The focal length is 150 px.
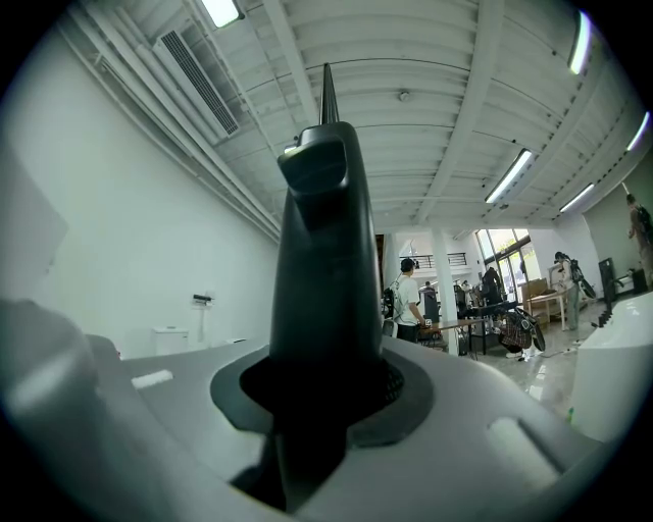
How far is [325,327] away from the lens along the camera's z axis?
0.204ft

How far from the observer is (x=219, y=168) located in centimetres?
145.9

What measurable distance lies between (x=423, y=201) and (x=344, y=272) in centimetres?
316.3

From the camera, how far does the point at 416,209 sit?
2.738m

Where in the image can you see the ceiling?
(429, 101)

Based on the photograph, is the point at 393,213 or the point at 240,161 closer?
the point at 240,161

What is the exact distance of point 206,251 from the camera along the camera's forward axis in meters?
1.732

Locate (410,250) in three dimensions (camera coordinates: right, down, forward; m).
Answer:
(2.390, -0.138, 3.840)

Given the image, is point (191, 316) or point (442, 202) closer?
point (191, 316)

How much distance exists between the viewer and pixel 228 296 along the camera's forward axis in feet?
6.592

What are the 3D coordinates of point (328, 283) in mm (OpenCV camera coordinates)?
(2, 12, 66)

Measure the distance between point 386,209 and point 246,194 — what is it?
247.2 centimetres

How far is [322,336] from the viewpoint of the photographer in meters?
0.061

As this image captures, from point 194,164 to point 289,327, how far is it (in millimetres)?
2404

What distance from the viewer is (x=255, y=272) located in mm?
2713

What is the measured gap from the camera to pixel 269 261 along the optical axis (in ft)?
10.618

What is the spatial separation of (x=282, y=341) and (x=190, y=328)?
2.130m
